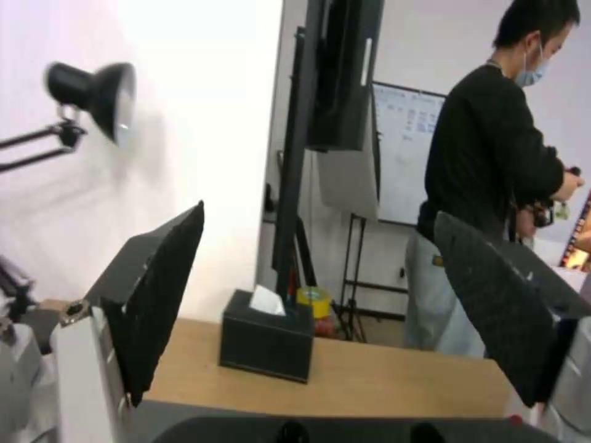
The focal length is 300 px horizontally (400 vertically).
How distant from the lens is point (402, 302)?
3.056 m

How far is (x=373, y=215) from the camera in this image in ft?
6.141

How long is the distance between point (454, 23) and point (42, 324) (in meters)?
3.380

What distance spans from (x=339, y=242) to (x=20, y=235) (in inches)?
101.82

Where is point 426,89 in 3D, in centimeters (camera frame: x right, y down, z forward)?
(127.6, -94.4, 288.8)

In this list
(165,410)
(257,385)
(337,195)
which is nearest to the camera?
(165,410)

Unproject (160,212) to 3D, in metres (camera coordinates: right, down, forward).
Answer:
(-0.344, -0.015, 0.774)

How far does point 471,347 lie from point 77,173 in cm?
141.3

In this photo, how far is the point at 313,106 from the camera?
3.011 feet

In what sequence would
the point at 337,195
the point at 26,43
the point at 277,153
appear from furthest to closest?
the point at 277,153 → the point at 337,195 → the point at 26,43

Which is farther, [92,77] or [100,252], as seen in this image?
[100,252]

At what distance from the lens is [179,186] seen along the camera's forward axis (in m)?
0.770

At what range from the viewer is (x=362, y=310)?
308.1 cm

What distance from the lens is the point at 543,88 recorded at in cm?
270.8

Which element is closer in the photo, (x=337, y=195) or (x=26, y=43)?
(x=26, y=43)

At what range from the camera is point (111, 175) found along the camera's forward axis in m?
0.758

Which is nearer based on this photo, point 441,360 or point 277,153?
point 441,360

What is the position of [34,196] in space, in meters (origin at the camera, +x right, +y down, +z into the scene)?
(-0.656, -0.044, 0.753)

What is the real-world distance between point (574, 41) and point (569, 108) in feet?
1.411

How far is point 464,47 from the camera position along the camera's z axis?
284.5 cm

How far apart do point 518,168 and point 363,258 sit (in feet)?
6.455

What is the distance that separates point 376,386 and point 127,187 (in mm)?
710

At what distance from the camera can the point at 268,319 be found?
0.655m
